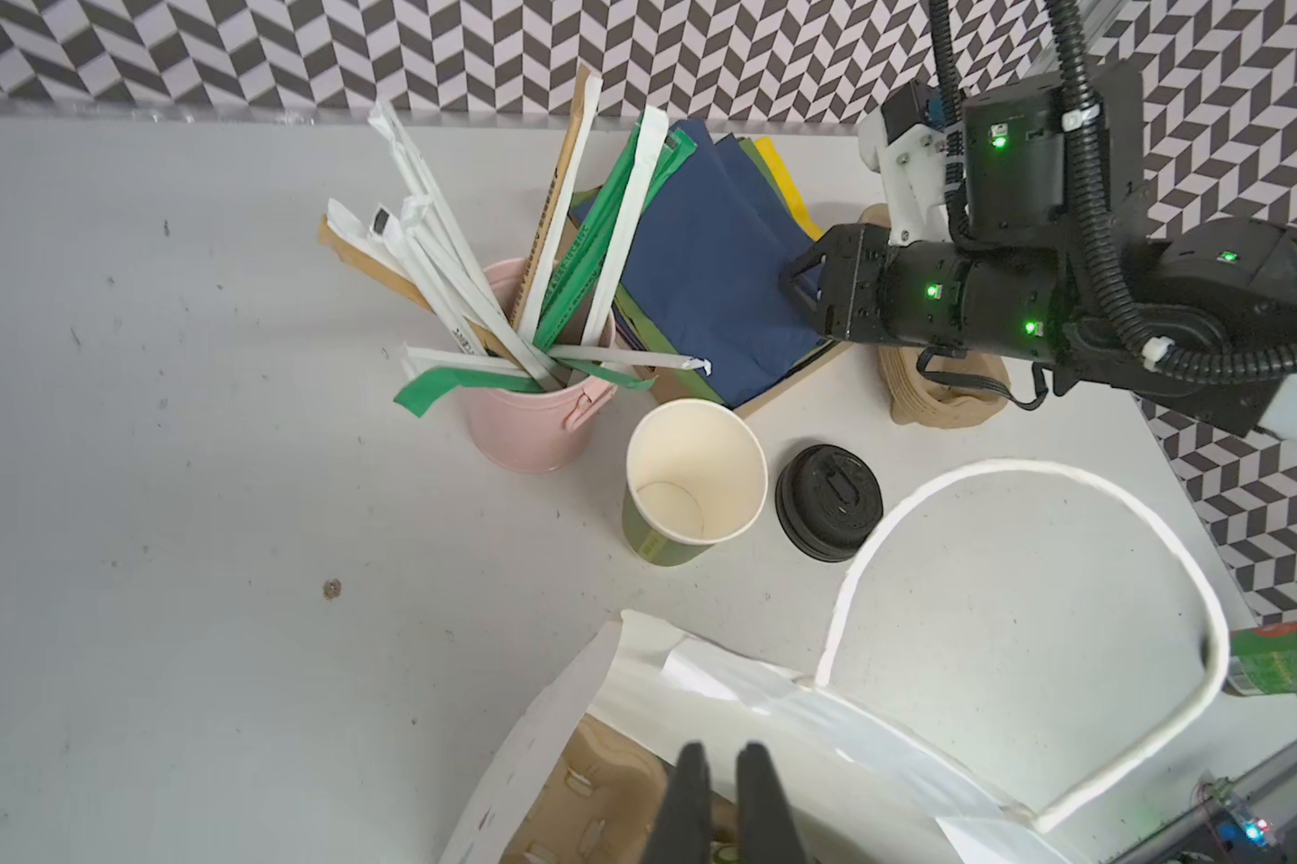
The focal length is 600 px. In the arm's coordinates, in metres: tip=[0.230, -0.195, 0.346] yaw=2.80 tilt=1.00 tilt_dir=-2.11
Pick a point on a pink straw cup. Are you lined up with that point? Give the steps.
Pink straw cup: at (528, 420)
Spot straight below the gripper: (537, 771)
Offset right in the picture ≈ -0.034 m
Offset up in the picture ≈ 0.185 m
Picture right, in the arm's axes = (cos(yaw), sin(yaw)) = (cos(2.80), sin(2.80)) = (-0.942, 0.335)
Picture up, in the arm's axes = (-sin(yaw), cos(yaw)) = (-0.335, -0.942)
Move = offset right * picture right + offset up * picture up = -0.034 * (-0.942, 0.335) + 0.185 * (-0.335, -0.942) = (-0.030, -0.186) m
New position = tip + move = (0.230, -0.195) + (-0.030, -0.186) = (0.200, -0.381) m
Length of the move = sqrt((-0.030)^2 + (-0.186)^2) = 0.188 m
Lined up (within 0.02 m)? 0.188 >= 0.02, so no
